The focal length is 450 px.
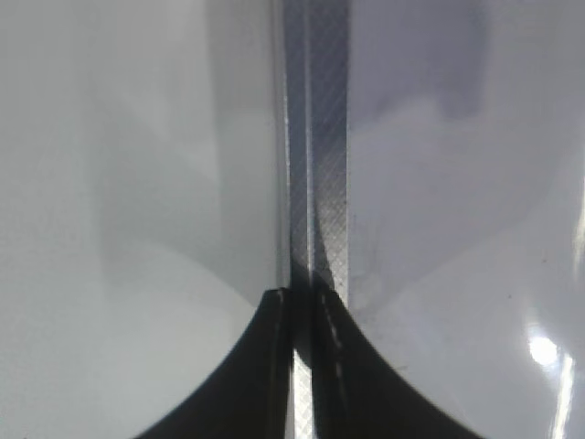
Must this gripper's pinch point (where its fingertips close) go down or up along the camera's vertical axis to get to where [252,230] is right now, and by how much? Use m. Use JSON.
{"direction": "up", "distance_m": 0.025}

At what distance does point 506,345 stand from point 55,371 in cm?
12.1

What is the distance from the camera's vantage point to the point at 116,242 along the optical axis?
0.357 ft

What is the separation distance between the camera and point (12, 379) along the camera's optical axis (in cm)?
11.3

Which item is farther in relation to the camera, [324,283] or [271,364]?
[324,283]

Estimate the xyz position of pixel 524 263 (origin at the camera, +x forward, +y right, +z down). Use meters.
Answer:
(0.120, 0.061, 0.016)

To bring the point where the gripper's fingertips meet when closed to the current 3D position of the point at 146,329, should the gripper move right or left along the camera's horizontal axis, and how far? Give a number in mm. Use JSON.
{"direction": "left", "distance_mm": 40}

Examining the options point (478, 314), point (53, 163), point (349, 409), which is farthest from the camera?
point (478, 314)

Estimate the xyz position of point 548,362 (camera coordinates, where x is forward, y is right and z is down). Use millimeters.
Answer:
(131, 74, 46)

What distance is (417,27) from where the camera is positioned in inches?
3.95

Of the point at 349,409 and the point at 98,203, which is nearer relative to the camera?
the point at 349,409

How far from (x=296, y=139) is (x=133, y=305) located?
0.191ft

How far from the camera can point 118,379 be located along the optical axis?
11.8cm

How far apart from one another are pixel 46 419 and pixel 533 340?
0.133 m

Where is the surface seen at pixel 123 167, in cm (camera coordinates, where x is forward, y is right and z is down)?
(10.5, -3.9, -0.9)

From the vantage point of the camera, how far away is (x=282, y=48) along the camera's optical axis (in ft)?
0.321

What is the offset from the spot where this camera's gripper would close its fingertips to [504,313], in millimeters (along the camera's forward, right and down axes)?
(3, 55, -2)

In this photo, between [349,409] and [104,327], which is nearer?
[349,409]

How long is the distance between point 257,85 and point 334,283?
5.2 centimetres

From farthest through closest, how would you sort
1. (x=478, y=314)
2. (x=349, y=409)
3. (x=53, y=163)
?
(x=478, y=314) → (x=53, y=163) → (x=349, y=409)

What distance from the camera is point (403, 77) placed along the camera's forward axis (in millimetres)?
102

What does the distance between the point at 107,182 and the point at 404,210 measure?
71mm

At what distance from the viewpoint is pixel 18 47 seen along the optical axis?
0.313 feet

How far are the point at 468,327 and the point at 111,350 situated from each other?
0.311 ft

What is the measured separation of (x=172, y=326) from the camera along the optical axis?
0.383ft

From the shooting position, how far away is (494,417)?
0.133 metres

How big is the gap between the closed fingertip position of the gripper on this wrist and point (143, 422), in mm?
51
